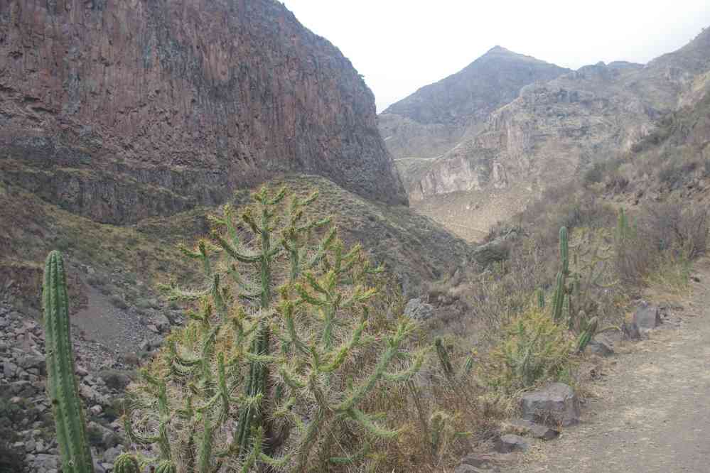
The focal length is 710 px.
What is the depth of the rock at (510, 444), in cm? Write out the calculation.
Endpoints: (494, 445), (526, 442)
Actual size ≈ 24.3 cm
Size in the image = √((526 - 494)² + (445 - 442)²) = 32 px
Depth = focal length × actual size / size in the image = 710 × 24.3 / 32 = 539.2 cm
